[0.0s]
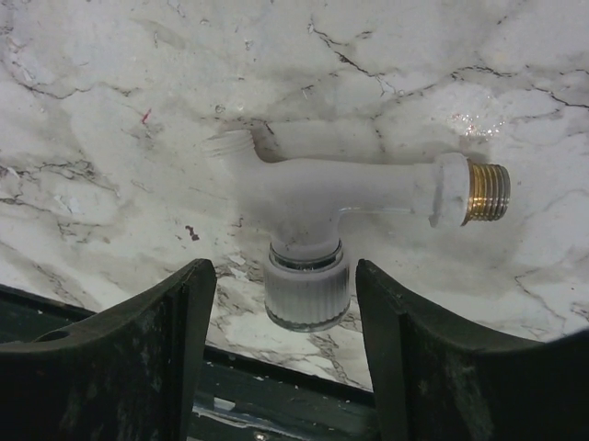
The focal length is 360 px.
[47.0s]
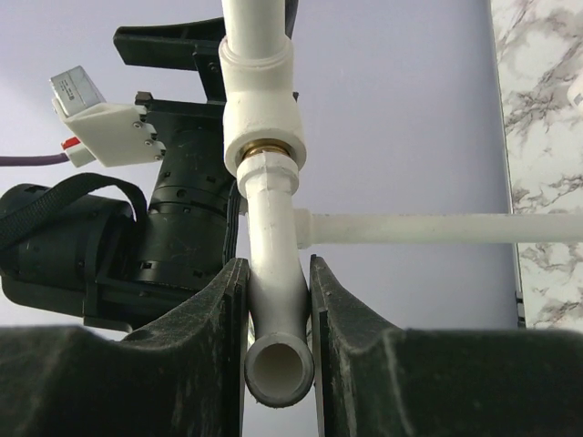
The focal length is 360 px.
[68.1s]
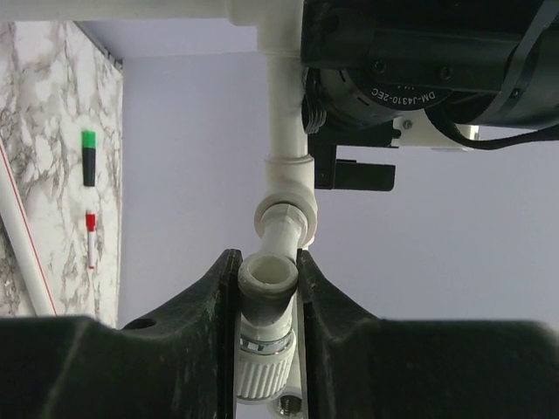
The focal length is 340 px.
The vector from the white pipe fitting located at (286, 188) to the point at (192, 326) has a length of 14.6 centimeters.
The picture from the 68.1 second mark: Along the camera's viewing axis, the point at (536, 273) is 76.1 centimeters out.
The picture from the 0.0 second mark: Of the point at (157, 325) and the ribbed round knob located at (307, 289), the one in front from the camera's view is the point at (157, 325).
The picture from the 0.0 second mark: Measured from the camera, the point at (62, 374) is 5.6 centimeters away.
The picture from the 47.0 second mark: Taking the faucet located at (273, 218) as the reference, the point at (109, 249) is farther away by 6.5 centimeters.
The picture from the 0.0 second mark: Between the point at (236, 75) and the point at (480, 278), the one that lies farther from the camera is the point at (480, 278).
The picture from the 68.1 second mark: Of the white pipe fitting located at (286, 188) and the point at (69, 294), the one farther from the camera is the point at (69, 294).
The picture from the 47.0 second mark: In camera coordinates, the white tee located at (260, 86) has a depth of 14.9 centimeters.
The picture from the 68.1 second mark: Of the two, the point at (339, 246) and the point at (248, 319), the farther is the point at (339, 246).
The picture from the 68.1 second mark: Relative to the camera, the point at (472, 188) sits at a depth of 78.1 centimeters.
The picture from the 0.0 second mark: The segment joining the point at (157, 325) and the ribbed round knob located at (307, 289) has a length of 6.2 centimeters.
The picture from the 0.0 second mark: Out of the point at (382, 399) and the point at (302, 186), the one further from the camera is the point at (302, 186).
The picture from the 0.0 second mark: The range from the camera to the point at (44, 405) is 5.6 centimeters.
